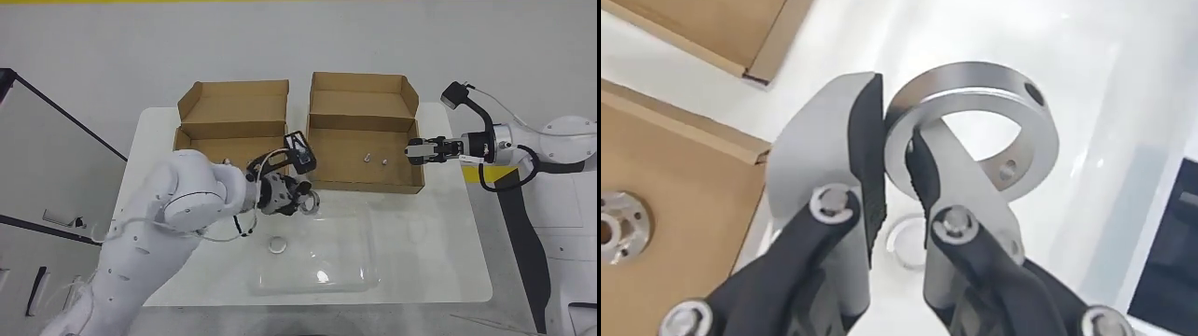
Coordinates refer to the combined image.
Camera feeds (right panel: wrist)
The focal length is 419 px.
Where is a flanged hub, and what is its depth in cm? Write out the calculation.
Location: (615, 228)
Endpoints: (602, 193), (629, 257)
Apparent size = √((629 - 602)² + (257 - 193)²) = 69 px
True size ≈ 5.4 cm
Distance = focal length · true size / apparent size = 419 · 5.4 / 69 = 32.8 cm
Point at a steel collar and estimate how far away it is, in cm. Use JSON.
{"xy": [961, 84], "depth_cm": 11.9}
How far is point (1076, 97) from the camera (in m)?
0.34
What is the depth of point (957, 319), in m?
0.09
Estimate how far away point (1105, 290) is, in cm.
26.6
